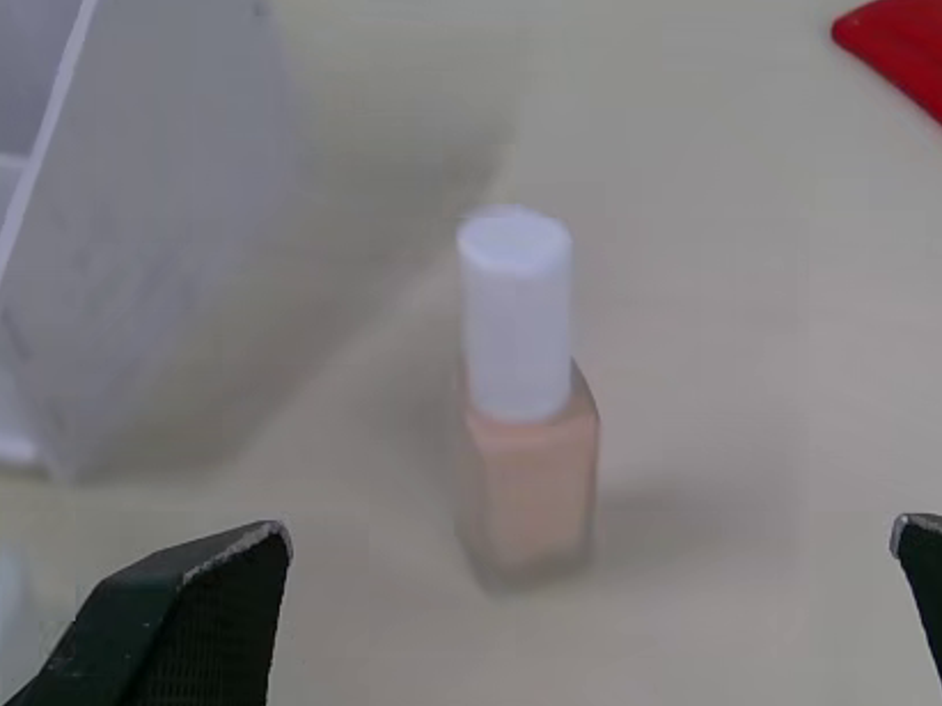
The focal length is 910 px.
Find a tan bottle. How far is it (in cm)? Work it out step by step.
Location: (528, 422)
Opposite edges: (464, 396), (592, 397)
Apparent size = sqrt((592 - 464)^2 + (397 - 396)^2) = 128 px
Physical size ≈ 3.1 cm
Depth = focal length * physical size / apparent size = 910 * 3.1 / 128 = 22.0 cm
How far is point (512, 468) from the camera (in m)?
0.220
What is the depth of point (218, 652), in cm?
7.8
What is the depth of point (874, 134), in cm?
41.1
